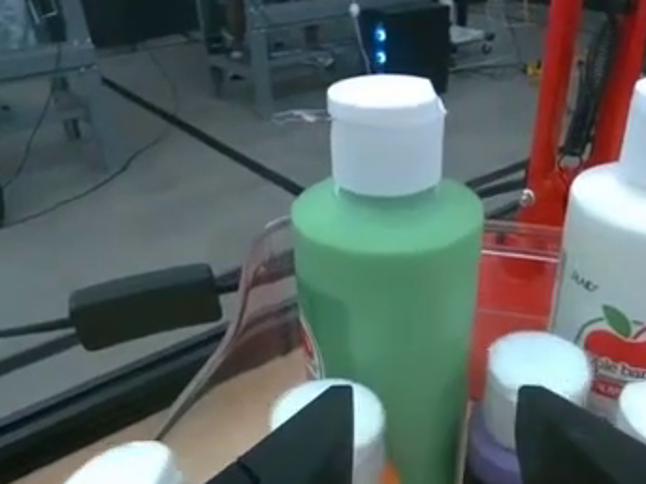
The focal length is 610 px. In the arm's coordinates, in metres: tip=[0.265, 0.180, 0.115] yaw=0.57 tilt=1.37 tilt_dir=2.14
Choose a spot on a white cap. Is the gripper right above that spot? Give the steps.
White cap: pixel (385, 106)
Where the gripper would land: below the picture
Gap right in the picture: about -0.011 m
Gap up in the picture: about 0.053 m
Picture right, in the arm's axes = (cos(yaw), sin(yaw)) = (cos(0.57), sin(0.57)) = (0.842, 0.540)
Picture up, in the arm's axes = (-sin(yaw), cos(yaw)) = (-0.540, 0.842)
Move = gap right * picture right + gap up * picture up = -0.011 * (0.842, 0.540) + 0.053 * (-0.540, 0.842) = (-0.038, 0.039) m
Goal = tip + move = (0.265, 0.180) + (-0.038, 0.039) = (0.227, 0.219) m
Distance to move = sqrt((-0.038)^2 + 0.039^2) = 0.054 m
Lined up (within 0.02 m)? 0.054 >= 0.02, so no
